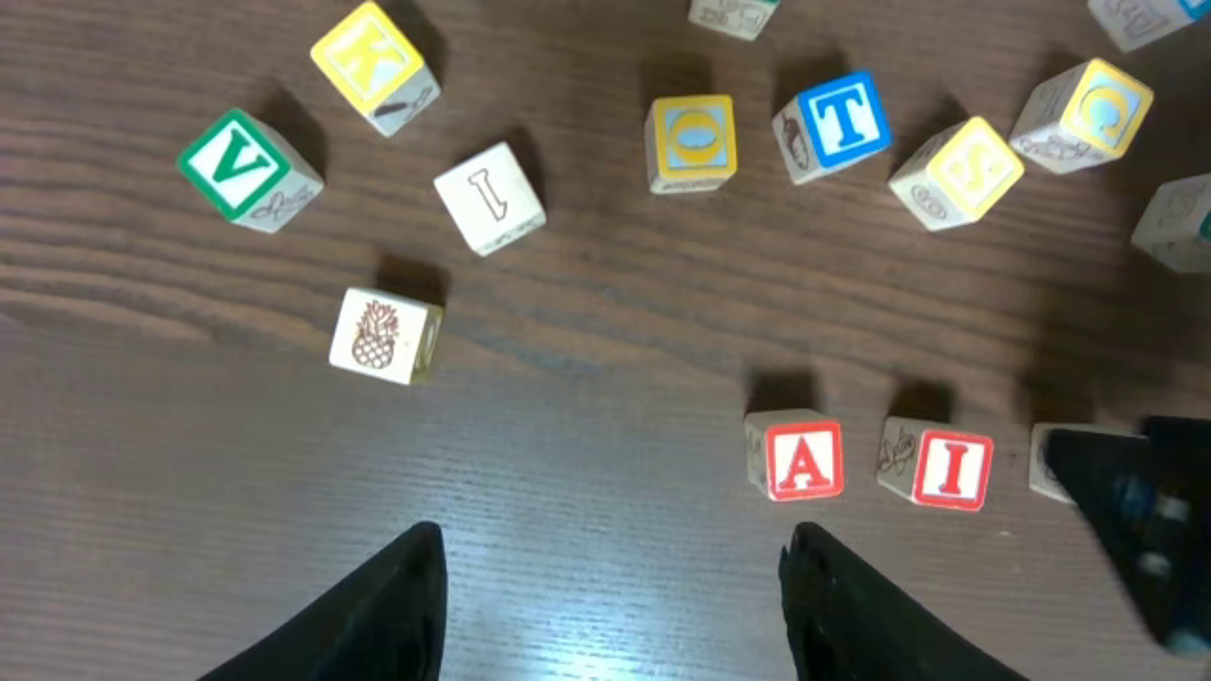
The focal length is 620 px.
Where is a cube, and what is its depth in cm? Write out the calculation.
Position in the image: (829, 125)
Endpoints: (816, 87), (846, 167)
Span in pixels = √((846 − 816)² + (167 − 87)²) = 85 px
Physical span ≈ 3.2 cm
Distance = focal length × physical span ÷ span in pixels = 620 × 3.2 ÷ 85 = 23.3 cm
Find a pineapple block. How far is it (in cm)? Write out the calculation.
Position in the image: (385, 339)
Endpoints: (375, 377), (396, 296)
Span in pixels = √((396 − 375)² + (377 − 296)²) = 84 px
Physical span ≈ 3.0 cm
Distance = focal length × physical span ÷ span in pixels = 620 × 3.0 ÷ 84 = 22.1 cm
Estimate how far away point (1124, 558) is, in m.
0.21
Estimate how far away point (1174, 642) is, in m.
0.19
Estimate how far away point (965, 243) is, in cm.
26.7
